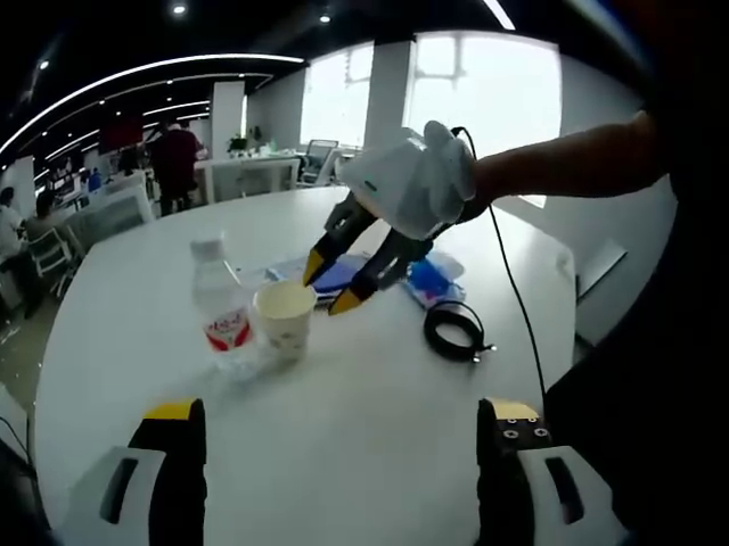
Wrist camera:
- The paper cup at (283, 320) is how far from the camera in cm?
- About 24.9 cm.
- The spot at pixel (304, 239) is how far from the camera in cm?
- About 56.8 cm.
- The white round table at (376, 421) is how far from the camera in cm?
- About 23.5 cm.
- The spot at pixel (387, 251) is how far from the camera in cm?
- About 22.6 cm.
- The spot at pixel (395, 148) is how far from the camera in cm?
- About 13.6 cm.
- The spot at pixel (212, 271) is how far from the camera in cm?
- About 18.4 cm.
